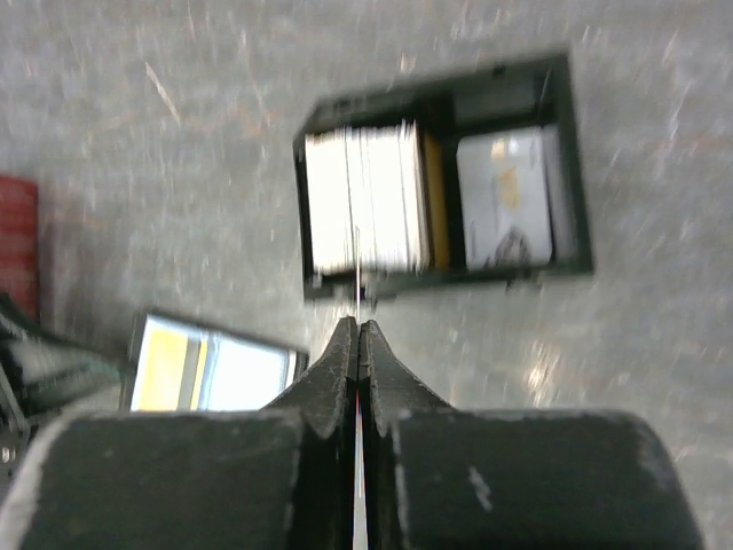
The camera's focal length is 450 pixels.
From this vantage point, how far off is pixel <604, 61>? Answer in a sentence. The depth of pixel <604, 61> is 11.7 in.
I want to know how far pixel <517, 330> is from the camera. Answer in a sentence. From the viewpoint of this photo, pixel <517, 330> is 12.0 in away.
Is it pixel <487, 312> or pixel <17, 22> that's farther from the camera? Answer in a sentence. In terms of distance to the camera, between pixel <487, 312> and pixel <17, 22> the larger belongs to pixel <17, 22>.
